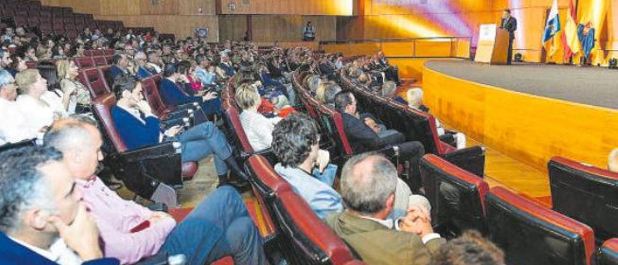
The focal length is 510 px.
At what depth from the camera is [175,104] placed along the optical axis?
18.0 feet

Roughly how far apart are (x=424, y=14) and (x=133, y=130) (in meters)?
14.2

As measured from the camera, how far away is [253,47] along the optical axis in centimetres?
1471

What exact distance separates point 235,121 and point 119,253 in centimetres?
159

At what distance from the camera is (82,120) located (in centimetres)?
209

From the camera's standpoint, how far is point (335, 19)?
18.5 meters

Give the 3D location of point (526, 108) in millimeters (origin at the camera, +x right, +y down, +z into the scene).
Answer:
(1879, -207, 4457)

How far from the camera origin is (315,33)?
59.6 feet

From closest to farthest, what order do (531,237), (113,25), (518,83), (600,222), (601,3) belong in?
(531,237) → (600,222) → (518,83) → (601,3) → (113,25)

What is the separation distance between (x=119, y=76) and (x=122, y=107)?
0.38 metres

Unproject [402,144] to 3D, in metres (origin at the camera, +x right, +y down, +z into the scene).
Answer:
(0.61, 0.08, 3.34)

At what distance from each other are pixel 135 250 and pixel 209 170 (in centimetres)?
266

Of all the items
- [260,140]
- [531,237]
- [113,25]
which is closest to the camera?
[531,237]

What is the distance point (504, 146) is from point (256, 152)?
2771 millimetres

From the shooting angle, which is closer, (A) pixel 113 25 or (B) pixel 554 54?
(B) pixel 554 54

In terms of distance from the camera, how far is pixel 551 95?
4566mm

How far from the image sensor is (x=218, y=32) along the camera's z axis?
55.9 ft

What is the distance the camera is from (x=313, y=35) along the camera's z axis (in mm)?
17609

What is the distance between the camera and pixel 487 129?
16.9ft

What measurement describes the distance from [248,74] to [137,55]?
5.58 feet

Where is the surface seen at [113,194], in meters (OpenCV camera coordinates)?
(-0.78, 0.25, 2.06)

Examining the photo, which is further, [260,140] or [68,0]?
[68,0]

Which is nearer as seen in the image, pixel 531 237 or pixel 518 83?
pixel 531 237
